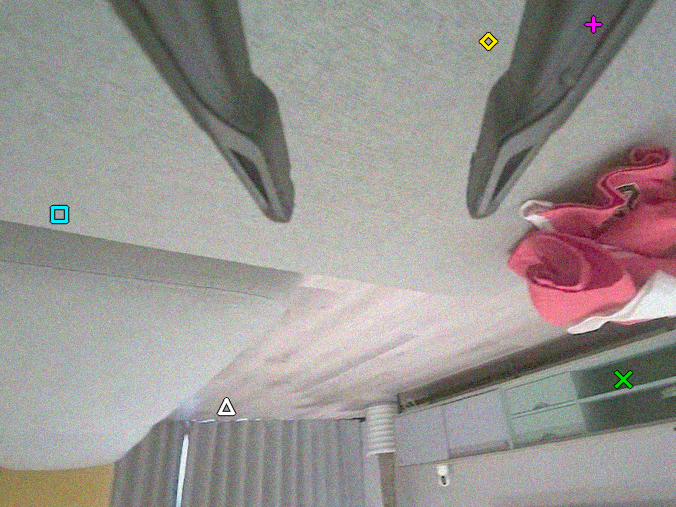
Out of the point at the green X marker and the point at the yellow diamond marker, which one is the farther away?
point at the green X marker
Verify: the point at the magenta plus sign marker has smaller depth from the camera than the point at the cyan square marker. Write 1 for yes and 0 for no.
1
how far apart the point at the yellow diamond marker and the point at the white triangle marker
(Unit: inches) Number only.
124.9
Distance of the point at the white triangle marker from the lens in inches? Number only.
119.8
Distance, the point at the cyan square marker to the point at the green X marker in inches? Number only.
93.5
